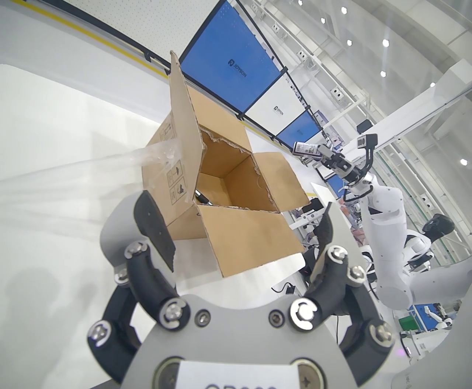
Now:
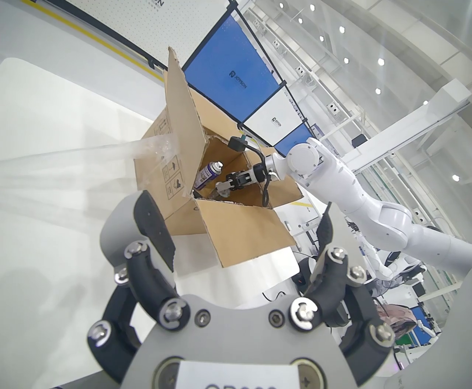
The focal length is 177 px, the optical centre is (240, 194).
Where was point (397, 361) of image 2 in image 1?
[404, 347]
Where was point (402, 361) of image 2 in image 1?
[409, 346]
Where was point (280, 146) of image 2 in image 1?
[283, 135]
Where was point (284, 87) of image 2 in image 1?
[285, 74]
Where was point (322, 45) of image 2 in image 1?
[324, 27]
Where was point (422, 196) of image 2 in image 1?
[429, 181]
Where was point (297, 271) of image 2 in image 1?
[303, 265]
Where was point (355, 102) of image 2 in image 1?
[360, 86]
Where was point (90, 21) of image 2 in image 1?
[83, 17]
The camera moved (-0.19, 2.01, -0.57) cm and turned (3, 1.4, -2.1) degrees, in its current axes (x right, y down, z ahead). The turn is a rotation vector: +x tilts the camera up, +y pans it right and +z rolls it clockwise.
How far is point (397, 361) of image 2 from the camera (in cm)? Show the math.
Same point in image 1: (404, 347)
Lens distortion: too large to triangulate
Depth by eye ≈ 336.6 cm
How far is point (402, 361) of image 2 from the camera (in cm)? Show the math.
Same point in image 1: (409, 346)
Lens distortion: too large to triangulate
Depth by eye ≈ 341.5 cm
